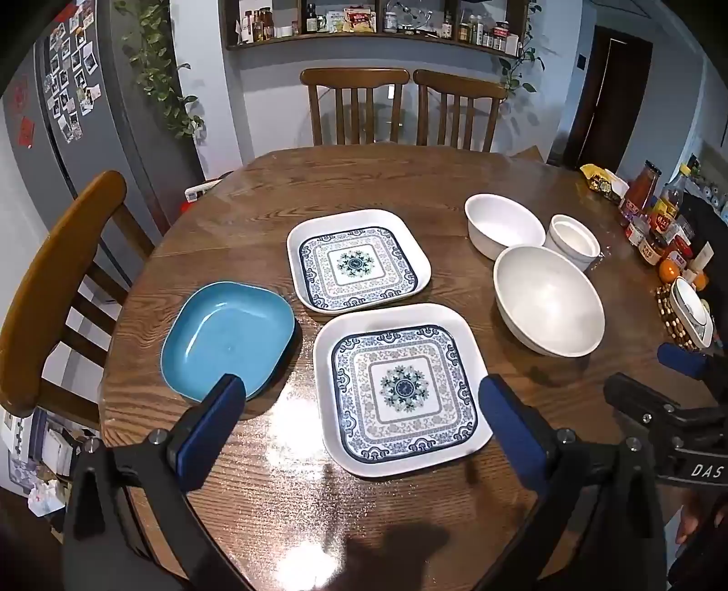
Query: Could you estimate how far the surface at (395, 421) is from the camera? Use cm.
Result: 21.4 centimeters
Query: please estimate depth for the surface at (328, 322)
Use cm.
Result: 25.1 centimeters
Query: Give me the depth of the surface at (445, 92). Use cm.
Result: 92.6 centimeters
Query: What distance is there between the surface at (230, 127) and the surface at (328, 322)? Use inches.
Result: 48.7 inches
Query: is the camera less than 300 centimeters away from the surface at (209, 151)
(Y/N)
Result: Y
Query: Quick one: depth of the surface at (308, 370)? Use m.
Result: 0.245 meters
